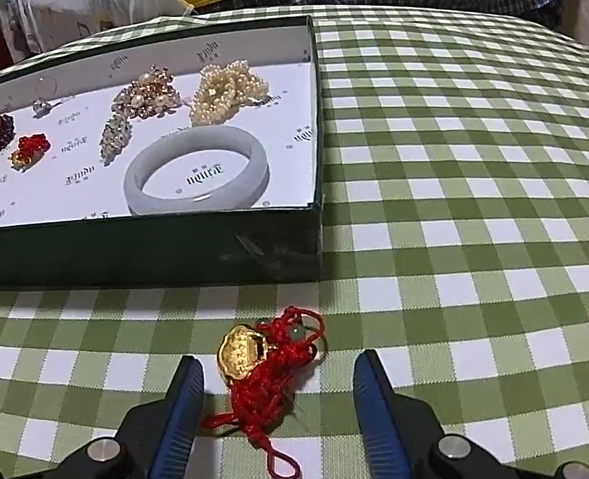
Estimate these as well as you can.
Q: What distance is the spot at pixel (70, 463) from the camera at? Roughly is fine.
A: 66 mm
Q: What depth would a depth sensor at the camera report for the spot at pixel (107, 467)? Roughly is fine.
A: 67 mm
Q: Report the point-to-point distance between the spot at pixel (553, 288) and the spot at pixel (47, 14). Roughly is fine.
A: 1411 mm
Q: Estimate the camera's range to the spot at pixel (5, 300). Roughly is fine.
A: 156 mm
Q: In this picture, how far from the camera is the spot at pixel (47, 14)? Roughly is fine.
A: 1022 mm
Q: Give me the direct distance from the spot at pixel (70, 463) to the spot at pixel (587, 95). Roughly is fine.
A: 360 mm
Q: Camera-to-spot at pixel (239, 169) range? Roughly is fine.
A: 203 mm
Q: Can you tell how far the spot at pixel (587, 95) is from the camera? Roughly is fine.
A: 256 mm
